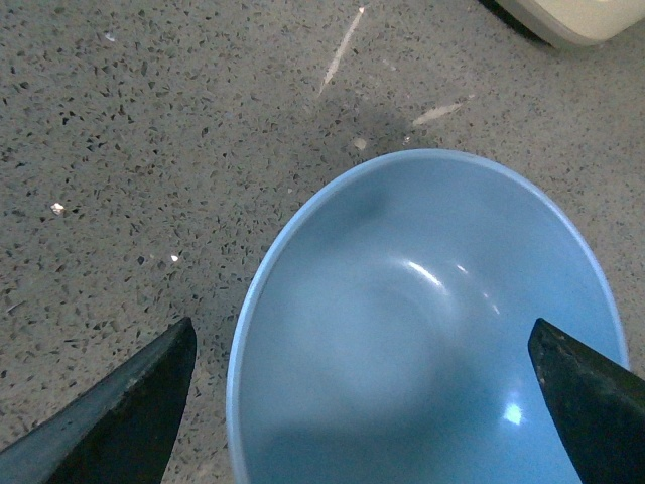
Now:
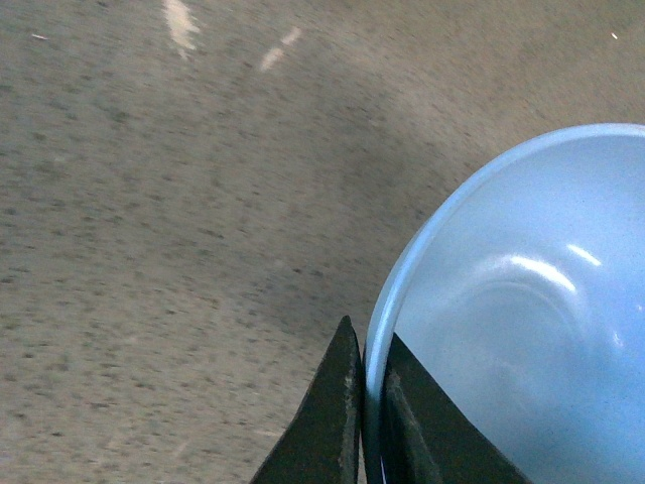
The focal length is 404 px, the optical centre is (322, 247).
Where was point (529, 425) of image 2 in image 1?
out of view
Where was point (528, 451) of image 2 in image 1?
out of view
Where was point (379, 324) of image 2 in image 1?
moved
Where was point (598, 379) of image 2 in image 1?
out of view
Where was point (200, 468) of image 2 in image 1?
out of view
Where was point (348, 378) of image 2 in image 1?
on the gripper
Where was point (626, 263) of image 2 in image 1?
out of view
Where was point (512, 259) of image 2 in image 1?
moved
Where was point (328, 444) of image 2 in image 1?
on the gripper
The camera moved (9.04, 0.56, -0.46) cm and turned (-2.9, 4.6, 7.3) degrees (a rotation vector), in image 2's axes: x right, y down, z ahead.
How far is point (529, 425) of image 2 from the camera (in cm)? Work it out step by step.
In image 1: out of view, so can't triangulate
Depth ≈ 14.1 cm
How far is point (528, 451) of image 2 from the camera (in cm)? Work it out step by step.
In image 1: out of view, so can't triangulate
Depth ≈ 13.8 cm
